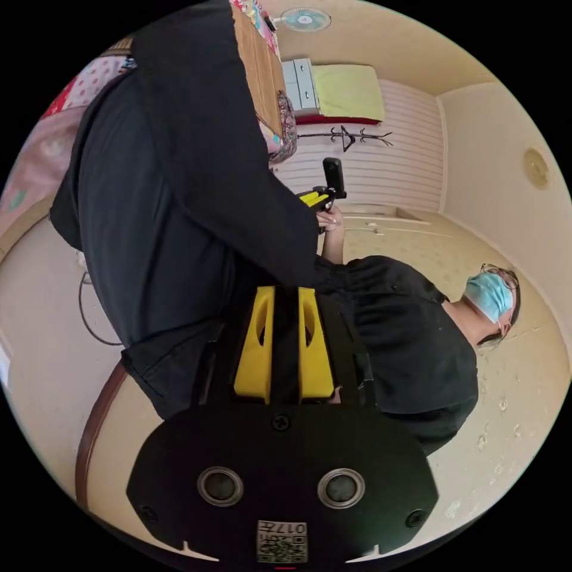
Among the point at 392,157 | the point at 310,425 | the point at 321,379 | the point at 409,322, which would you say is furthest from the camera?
the point at 392,157

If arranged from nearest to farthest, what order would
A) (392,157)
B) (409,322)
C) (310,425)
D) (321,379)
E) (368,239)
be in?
1. (310,425)
2. (321,379)
3. (409,322)
4. (368,239)
5. (392,157)

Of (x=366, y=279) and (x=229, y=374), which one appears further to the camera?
(x=366, y=279)

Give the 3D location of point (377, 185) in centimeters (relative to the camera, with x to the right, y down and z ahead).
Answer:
(145.3, -175.5, 220.2)

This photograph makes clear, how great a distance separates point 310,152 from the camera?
79.51 inches

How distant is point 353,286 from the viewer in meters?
0.303

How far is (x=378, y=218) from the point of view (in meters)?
1.769

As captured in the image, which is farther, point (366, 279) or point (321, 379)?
point (366, 279)

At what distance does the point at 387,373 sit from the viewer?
0.665 ft

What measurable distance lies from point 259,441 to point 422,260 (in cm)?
133.5

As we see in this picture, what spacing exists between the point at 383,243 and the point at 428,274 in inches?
18.27

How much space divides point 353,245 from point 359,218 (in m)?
0.878

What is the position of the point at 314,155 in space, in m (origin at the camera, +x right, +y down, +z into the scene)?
(0.395, -2.070, 2.043)

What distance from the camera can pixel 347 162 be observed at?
2.037 meters

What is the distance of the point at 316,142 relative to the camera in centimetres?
188.7

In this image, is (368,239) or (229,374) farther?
(368,239)

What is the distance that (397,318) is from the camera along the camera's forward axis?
0.239m

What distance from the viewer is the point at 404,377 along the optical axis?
0.193 meters

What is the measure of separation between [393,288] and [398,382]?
0.166 metres

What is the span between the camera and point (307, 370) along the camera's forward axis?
69mm

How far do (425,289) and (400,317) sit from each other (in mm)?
120

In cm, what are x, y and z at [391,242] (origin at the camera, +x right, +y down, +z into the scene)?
(83.8, -40.8, 119.4)

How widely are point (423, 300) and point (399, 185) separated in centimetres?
307.1
